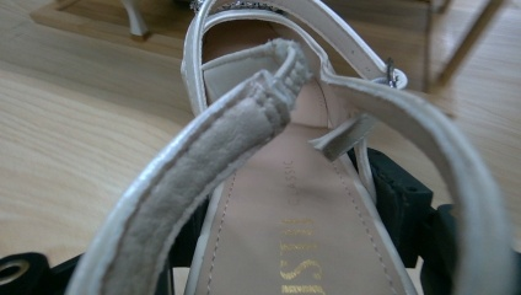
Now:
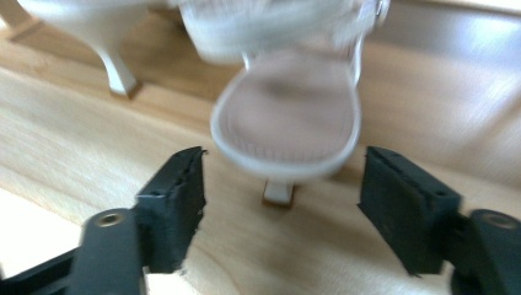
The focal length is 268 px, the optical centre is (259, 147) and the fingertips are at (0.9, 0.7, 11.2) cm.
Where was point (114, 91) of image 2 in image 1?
[134, 36]
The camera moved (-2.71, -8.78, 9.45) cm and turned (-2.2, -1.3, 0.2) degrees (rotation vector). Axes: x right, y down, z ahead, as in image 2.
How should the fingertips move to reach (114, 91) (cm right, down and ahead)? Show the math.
In image 1: (134, 36)
Lens distortion: small
Without the rotation = (134, 36) rotated by (2.2, 1.3, -0.2) degrees = (139, 25)
Parallax in y = 25 - 91 = -66 px
Pixels from centre = 25 - 147 = -122 px
Depth = (focal length × move down - pixels from centre × move ahead) / parallax = (268 × (-8.78) - (-122) × 9.45) / (-66) = (-2353.04 - (-1152.9)) / (-66) = -1200.14 / (-66) = 18.2 cm
Right of the camera = (x - centre x) × depth / focal length = (114 - 259) × 18.2 / 268 = -9.8 cm
Down from the camera = (y - centre y) × depth / focal length = (91 - 147) × 18.2 / 268 = -3.8 cm
From the fingertips = (right, down, depth) - fingertips = (-9.8, -3.8, 18.2) - (0.9, 0.7, 11.2) = (-10.7, -4.5, 7.0) cm
Between the fingers? no
